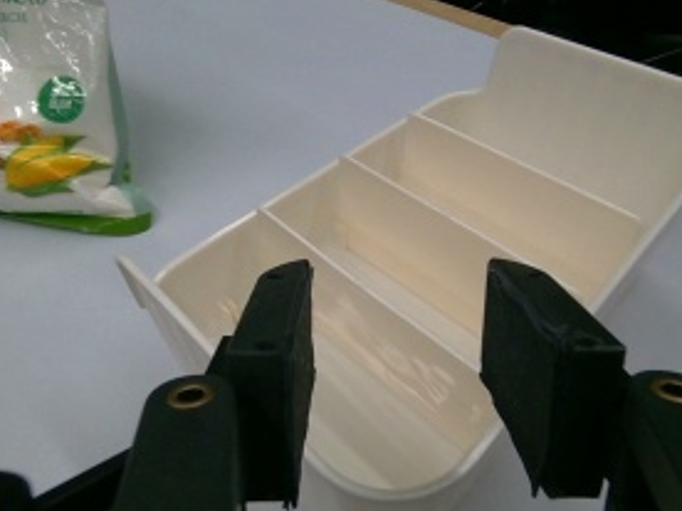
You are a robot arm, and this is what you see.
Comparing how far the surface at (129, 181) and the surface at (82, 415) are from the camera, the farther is the surface at (129, 181).
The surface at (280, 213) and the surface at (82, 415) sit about 12.2 centimetres from each other.
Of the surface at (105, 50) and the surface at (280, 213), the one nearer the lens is the surface at (280, 213).
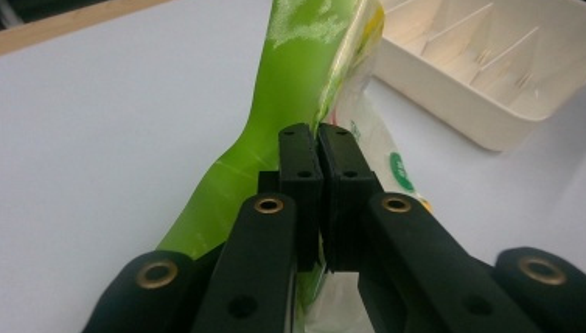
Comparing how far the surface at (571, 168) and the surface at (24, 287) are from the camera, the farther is the surface at (571, 168).
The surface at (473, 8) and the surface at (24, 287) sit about 45.8 centimetres from each other.
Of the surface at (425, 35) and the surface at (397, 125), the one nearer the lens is the surface at (397, 125).
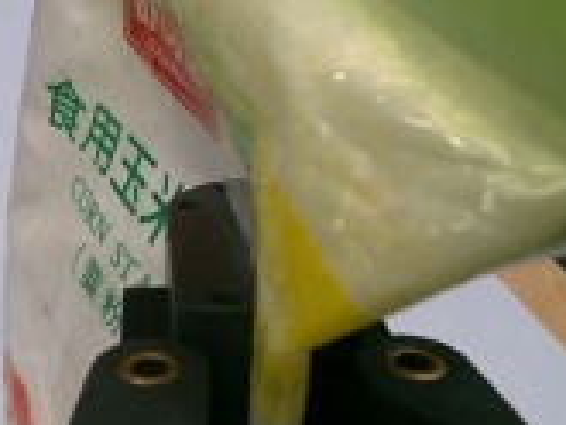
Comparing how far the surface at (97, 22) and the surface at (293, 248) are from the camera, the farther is the surface at (97, 22).
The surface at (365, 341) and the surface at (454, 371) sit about 0.9 centimetres from each other.
